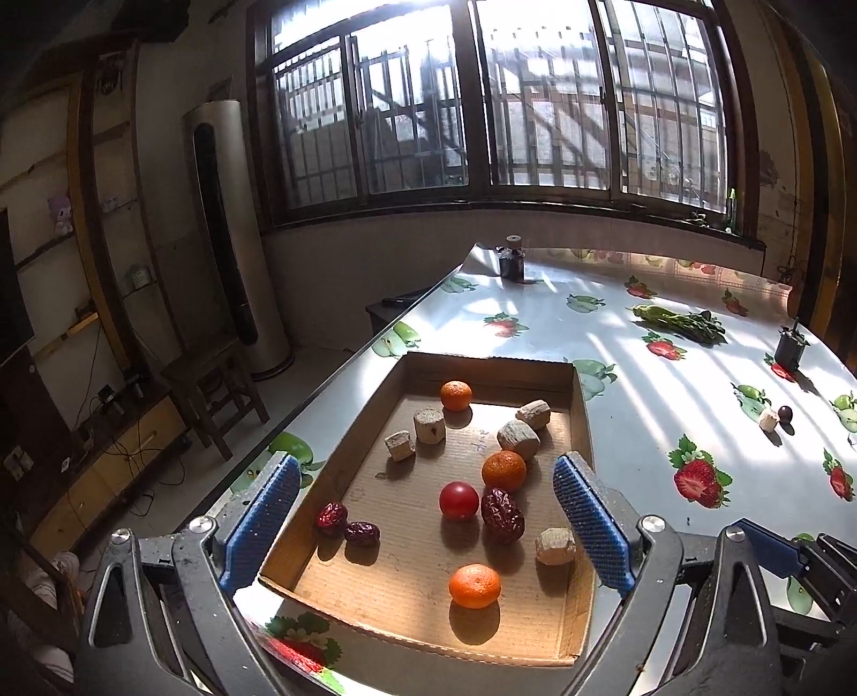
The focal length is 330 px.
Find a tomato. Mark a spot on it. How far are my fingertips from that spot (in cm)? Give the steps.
Where the fingertips would meet: pixel (426, 446), depth: about 13.1 cm
Tomato: pixel (458, 499), depth: about 22.7 cm
Forward = object depth - fingertip depth = 22.7 - 13.1 = 9.6 cm
Right of the fingertips: about 2.3 cm
Down from the fingertips: about 6.7 cm
Distance = sqrt(forward^2 + right^2 + down^2) = sqrt(9.6^2 + 2.3^2 + 6.7^2) = 11.9 cm
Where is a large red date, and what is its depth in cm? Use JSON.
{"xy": [502, 515], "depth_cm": 20.9}
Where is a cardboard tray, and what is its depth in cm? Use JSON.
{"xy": [581, 429], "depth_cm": 27.2}
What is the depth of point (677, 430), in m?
0.276
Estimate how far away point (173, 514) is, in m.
1.003
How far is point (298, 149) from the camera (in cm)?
160.6
